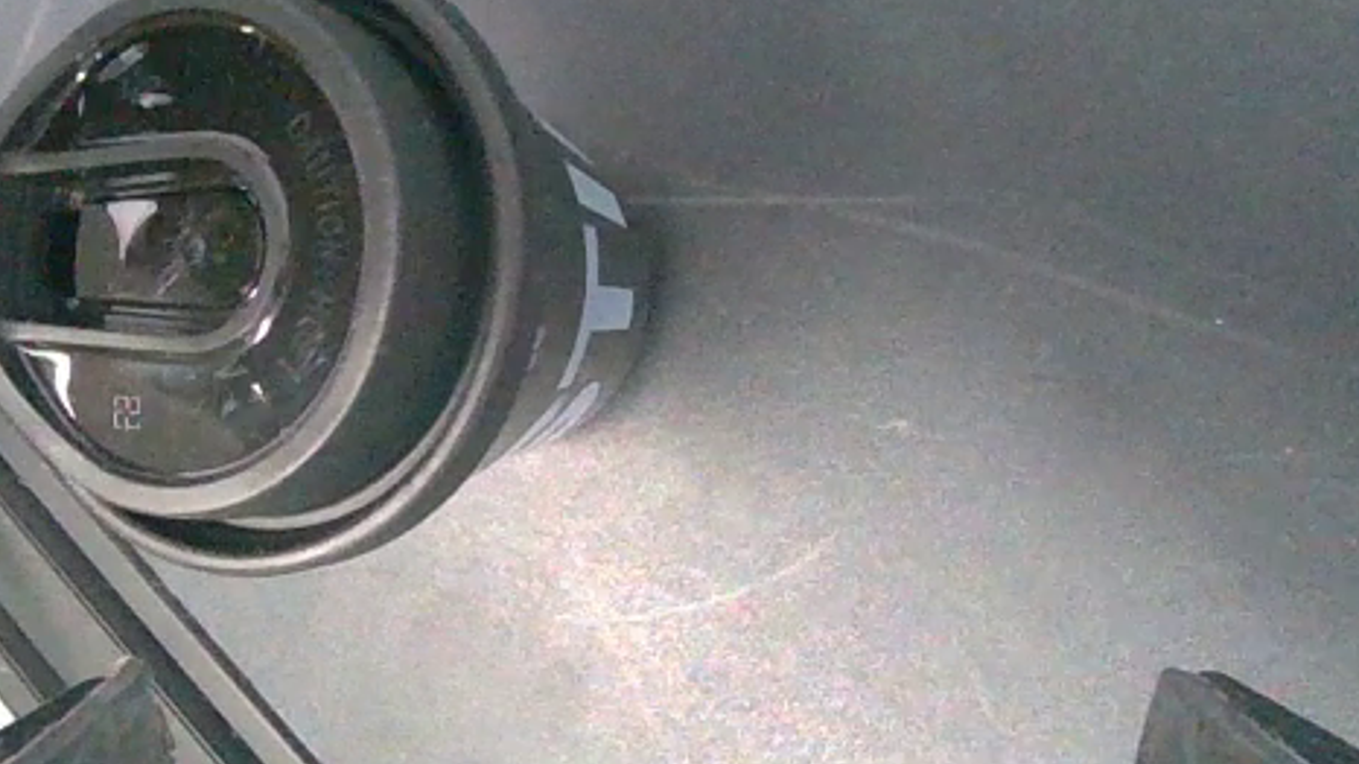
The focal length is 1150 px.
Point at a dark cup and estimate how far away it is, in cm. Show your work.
Pixel: (287, 272)
Opposite edges: (55, 466), (500, 79)
Apparent span = sqrt((500 - 55)^2 + (466 - 79)^2) = 590 px
True span: about 7.9 cm
Depth = focal length * true span / apparent span = 1150 * 7.9 / 590 = 15.4 cm
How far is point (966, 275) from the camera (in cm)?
21.6
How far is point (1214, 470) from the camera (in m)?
0.200
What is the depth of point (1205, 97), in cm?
20.2
